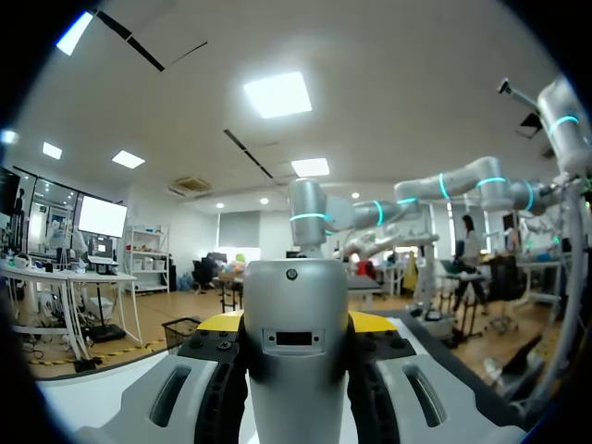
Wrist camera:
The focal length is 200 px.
Pixel (226,182) lies at roughly 4.0 m from the camera.
In the real scene, pixel (363,97) and pixel (206,161) are separated by 2.7 m, point to point.
Measured from the camera, pixel (363,97) is 1.7 m away.
Pixel (206,161) lies at roughly 3.0 m from the camera.
